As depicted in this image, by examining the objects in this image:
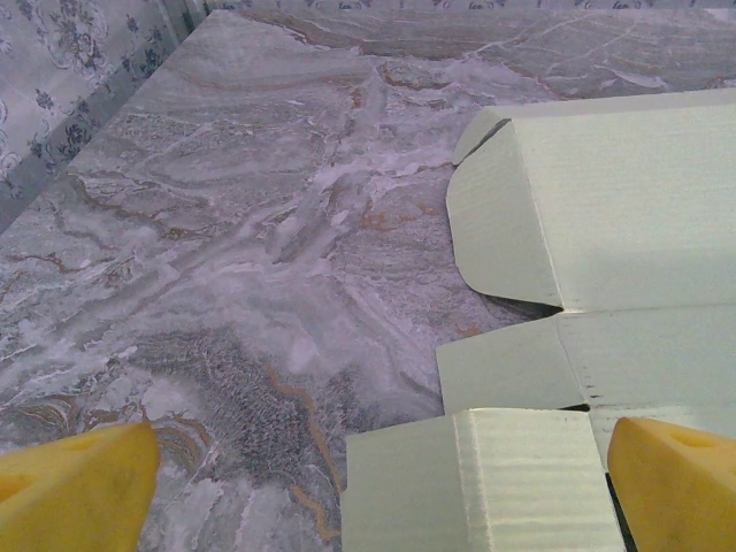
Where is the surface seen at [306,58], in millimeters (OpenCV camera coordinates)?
(-49, -159, 327)

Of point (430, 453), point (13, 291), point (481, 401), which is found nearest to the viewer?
point (430, 453)

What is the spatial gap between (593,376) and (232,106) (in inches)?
10.40

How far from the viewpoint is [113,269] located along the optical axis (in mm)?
214

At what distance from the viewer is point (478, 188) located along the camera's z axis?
21.6cm

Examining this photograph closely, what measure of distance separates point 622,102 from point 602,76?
0.073 meters

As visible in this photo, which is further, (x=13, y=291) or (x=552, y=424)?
(x=13, y=291)

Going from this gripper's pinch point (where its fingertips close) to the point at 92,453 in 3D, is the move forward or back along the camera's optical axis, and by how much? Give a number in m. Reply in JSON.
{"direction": "back", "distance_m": 0.017}

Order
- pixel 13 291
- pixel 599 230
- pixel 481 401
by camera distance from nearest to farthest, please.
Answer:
pixel 481 401 → pixel 599 230 → pixel 13 291

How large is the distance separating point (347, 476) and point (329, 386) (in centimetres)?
3.3

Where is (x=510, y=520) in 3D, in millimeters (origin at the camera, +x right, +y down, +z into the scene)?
(36, 64, 117)

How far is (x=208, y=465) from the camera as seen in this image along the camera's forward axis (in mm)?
154

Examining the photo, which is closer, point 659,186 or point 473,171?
point 659,186

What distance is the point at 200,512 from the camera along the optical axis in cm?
14.4

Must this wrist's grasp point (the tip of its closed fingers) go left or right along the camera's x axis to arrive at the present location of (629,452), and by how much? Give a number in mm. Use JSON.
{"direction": "right", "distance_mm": 48}

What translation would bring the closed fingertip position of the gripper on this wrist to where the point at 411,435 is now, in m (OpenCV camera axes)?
(0.010, 0.014, 0.045)

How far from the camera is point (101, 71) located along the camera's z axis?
346 millimetres

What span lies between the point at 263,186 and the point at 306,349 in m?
0.104

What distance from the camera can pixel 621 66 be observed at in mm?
287

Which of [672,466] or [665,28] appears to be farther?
[665,28]

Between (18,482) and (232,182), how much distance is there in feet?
0.645

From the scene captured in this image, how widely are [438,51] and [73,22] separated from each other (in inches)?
10.28

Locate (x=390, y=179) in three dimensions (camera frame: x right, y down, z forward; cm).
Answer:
(0.9, -5.1, 23.6)

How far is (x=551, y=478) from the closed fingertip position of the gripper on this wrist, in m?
0.062

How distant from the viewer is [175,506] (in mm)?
146

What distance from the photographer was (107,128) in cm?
29.2

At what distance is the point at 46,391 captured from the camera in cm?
17.6
